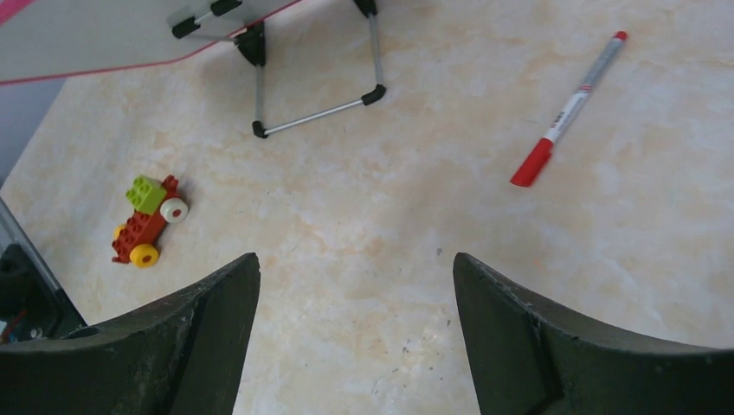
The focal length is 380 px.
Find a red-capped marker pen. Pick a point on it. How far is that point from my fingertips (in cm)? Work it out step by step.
Where the fingertips would meet: at (357, 261), depth ≈ 14.9 cm
Red-capped marker pen: at (567, 108), depth ≈ 28.5 cm
Forward = object depth − fingertip depth = 28.5 − 14.9 = 13.6 cm
Right of the fingertips ≈ 15.7 cm
Down from the fingertips ≈ -9.8 cm
Distance = √(forward² + right² + down²) = √(13.6² + 15.7² + (-9.8)²) = 23.0 cm
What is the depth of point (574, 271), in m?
0.26
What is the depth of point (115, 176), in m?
0.52
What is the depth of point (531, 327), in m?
0.08
